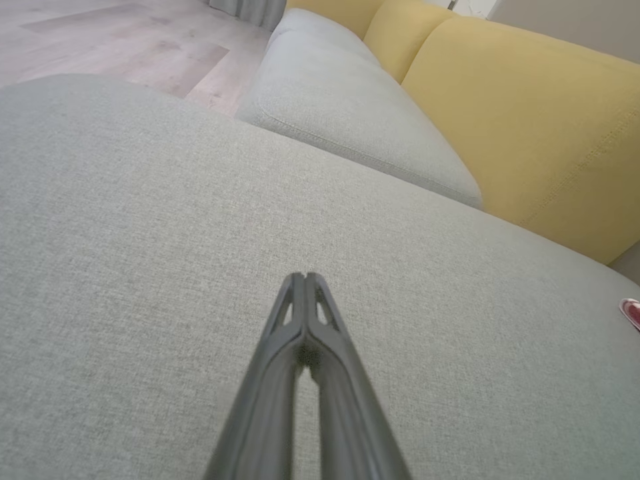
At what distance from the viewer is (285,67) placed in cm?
82.5

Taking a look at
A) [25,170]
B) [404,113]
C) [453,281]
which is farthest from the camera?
[404,113]

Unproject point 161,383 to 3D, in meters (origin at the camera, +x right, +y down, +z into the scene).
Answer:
(-0.079, 0.072, 0.155)

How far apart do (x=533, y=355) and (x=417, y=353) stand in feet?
0.406

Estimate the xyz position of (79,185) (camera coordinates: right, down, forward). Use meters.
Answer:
(-0.174, -0.040, 0.224)

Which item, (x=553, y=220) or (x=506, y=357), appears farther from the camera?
(x=553, y=220)

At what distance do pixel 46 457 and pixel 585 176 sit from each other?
830 mm

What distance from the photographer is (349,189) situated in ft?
1.230

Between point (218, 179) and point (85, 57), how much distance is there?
143.7 centimetres

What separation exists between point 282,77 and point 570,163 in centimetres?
61.8

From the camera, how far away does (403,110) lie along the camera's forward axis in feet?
3.006

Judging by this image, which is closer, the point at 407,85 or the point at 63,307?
the point at 63,307

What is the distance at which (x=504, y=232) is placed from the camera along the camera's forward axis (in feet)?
1.556

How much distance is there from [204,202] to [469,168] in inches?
32.13

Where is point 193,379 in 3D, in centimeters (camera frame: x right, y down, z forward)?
(-6.6, 7.2, 16.2)

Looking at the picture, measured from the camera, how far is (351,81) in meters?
0.919

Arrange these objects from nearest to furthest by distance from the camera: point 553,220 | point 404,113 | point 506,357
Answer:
point 506,357
point 553,220
point 404,113

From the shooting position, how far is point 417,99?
4.378ft

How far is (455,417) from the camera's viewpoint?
0.209m

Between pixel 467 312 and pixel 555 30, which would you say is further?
pixel 555 30

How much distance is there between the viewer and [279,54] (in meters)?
0.967

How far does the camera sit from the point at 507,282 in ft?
1.150

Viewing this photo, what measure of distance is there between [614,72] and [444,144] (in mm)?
341
